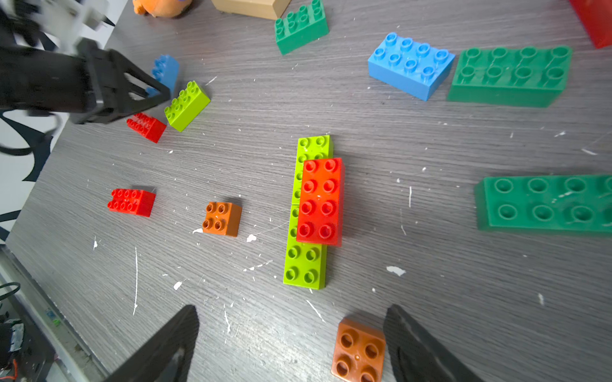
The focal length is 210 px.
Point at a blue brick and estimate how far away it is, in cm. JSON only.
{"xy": [406, 64], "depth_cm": 18.5}
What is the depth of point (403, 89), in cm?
20.1
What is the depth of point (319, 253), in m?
0.173
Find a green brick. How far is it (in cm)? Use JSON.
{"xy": [500, 76], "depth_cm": 15.4}
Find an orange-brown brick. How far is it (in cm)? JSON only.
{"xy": [360, 341], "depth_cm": 14.7}
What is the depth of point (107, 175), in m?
0.380
